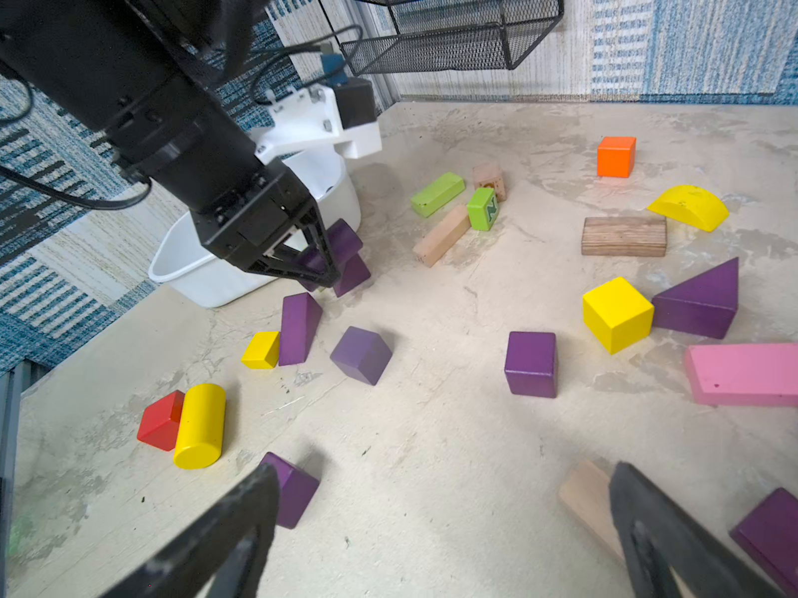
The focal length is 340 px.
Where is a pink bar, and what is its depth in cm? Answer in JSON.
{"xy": [766, 373], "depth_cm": 17.9}
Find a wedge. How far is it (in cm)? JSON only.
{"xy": [698, 303], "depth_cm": 19.9}
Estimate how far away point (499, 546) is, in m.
0.18
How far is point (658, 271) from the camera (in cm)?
25.5
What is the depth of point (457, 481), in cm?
20.7
